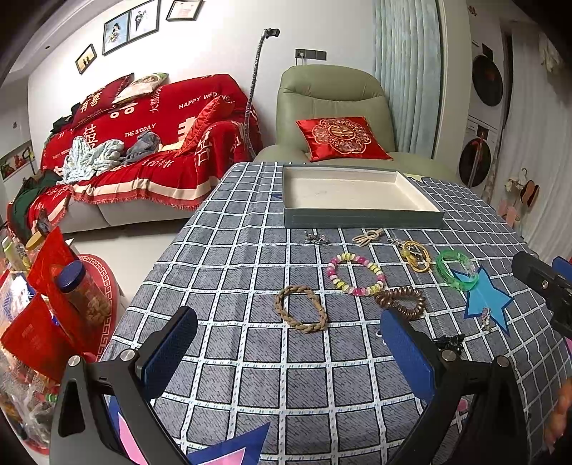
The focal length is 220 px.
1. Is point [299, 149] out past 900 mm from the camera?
Yes.
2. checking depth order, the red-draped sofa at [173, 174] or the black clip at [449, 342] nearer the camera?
The black clip.
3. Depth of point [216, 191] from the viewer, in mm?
440 mm.
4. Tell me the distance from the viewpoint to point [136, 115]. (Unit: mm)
1208 mm.
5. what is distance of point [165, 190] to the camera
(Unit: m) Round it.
0.98 m.
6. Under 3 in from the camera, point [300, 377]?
No.
